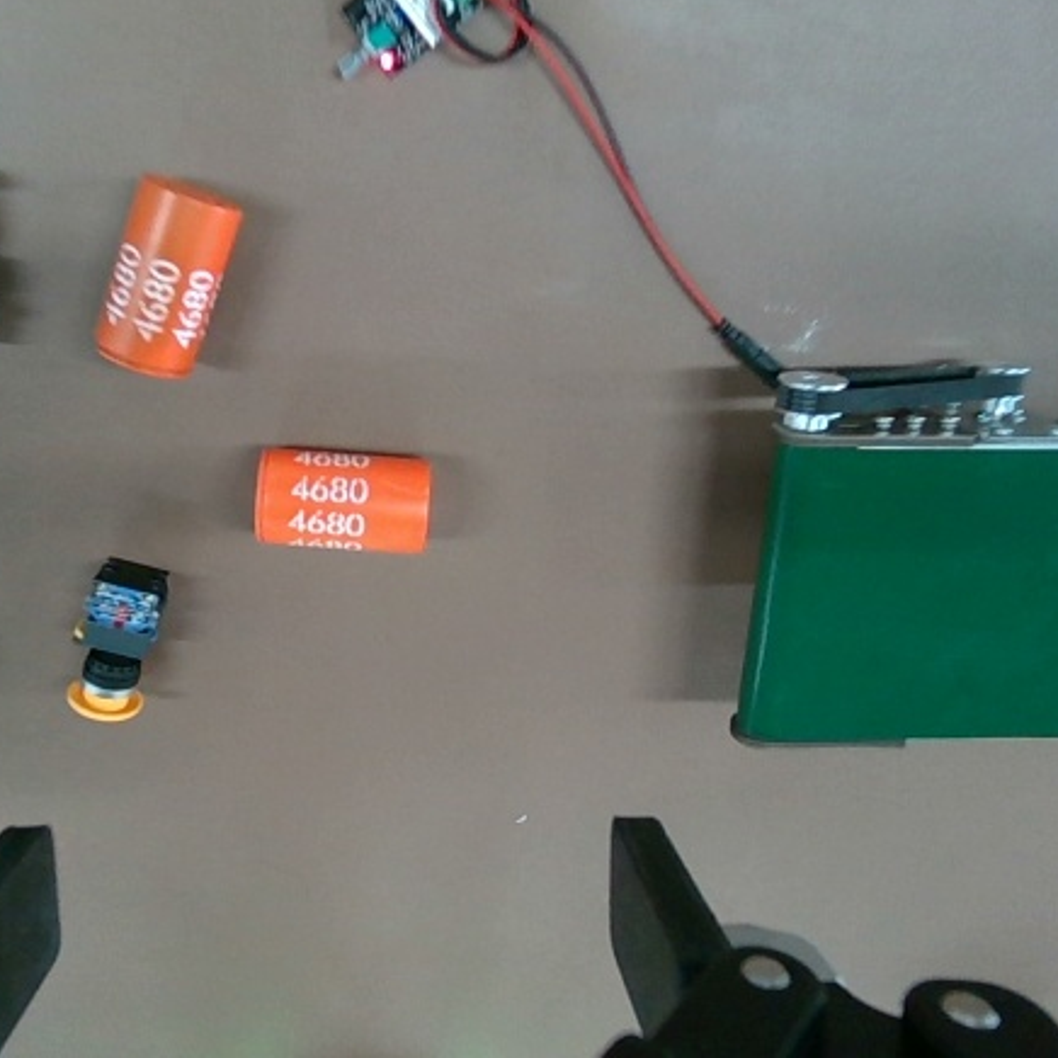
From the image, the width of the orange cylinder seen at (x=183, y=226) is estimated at 4.5 centimeters.
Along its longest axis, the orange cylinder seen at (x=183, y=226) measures 8.1 centimeters.
